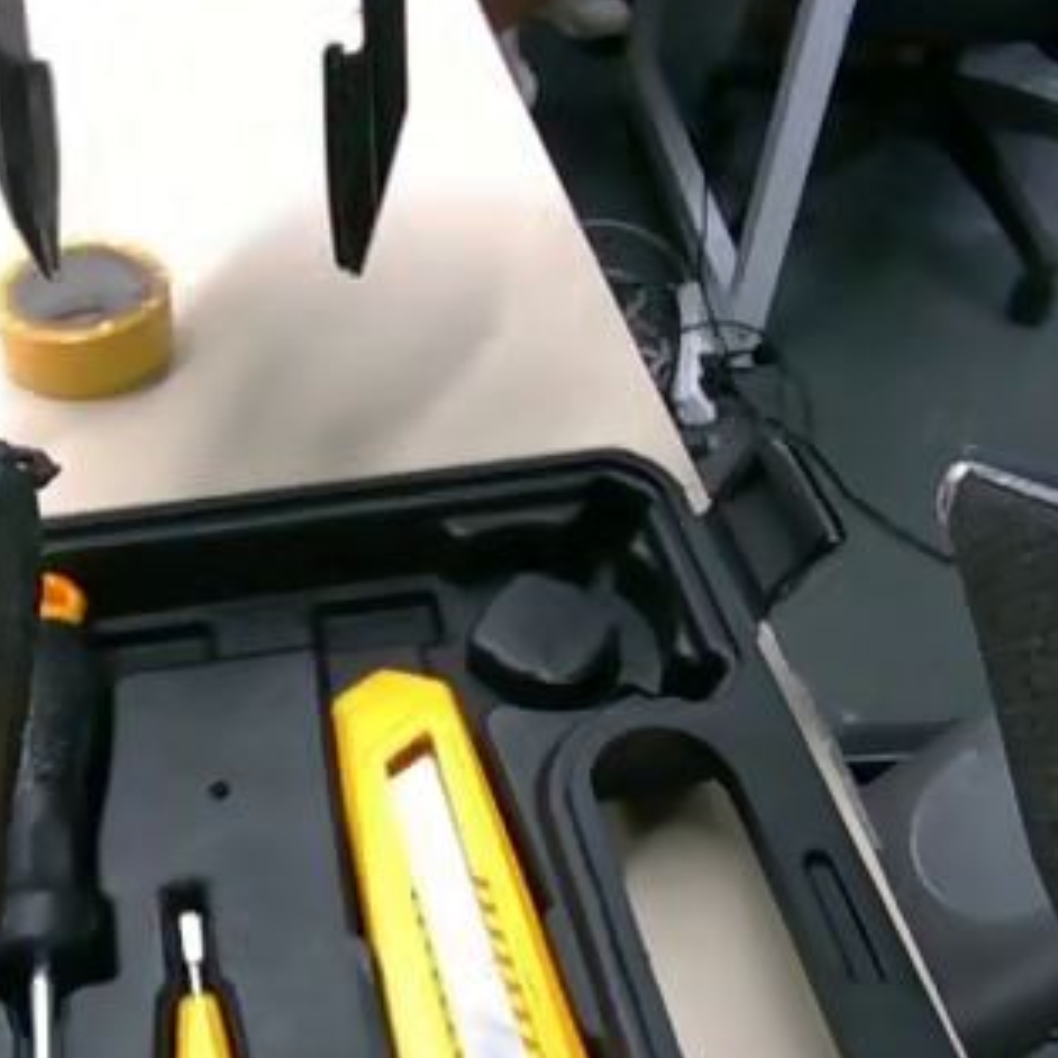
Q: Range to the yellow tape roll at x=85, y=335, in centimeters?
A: 36.4
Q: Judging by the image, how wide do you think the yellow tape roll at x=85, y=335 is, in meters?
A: 0.047
